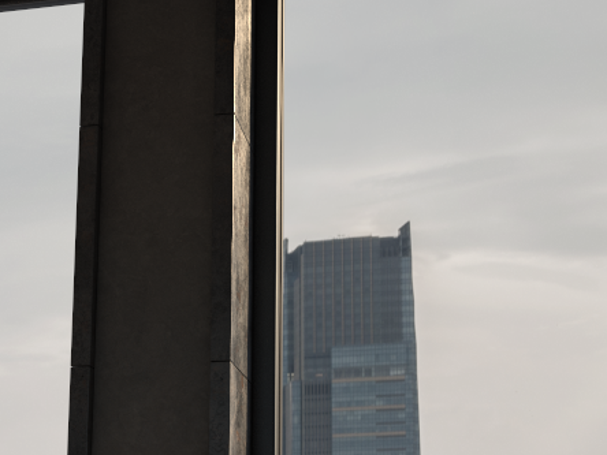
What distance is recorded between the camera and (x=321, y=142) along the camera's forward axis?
318 centimetres

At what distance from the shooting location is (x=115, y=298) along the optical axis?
2832 millimetres

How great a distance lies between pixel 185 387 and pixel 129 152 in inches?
23.8

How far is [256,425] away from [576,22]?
127 centimetres

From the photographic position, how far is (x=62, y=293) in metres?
3.15

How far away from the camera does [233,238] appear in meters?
2.81

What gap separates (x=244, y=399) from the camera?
9.32 feet

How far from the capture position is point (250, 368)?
2949 mm

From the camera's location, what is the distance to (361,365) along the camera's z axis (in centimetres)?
297

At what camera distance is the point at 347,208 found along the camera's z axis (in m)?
3.11

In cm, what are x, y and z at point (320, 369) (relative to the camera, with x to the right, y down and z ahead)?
(4, 35, 298)

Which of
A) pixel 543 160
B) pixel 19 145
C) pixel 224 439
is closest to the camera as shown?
pixel 224 439

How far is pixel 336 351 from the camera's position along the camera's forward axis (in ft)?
9.80

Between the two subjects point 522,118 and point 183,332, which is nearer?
point 183,332

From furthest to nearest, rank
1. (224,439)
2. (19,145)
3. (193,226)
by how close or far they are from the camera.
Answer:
(19,145), (193,226), (224,439)

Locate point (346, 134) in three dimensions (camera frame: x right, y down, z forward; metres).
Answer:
(0.11, -0.23, 3.17)

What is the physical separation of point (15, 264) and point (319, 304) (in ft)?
2.71

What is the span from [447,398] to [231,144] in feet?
2.60

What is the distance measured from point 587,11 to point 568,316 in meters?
0.78

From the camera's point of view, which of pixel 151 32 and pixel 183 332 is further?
pixel 151 32

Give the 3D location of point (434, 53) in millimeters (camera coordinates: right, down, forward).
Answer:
(324, -429, 3209)

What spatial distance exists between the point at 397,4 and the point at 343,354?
927mm
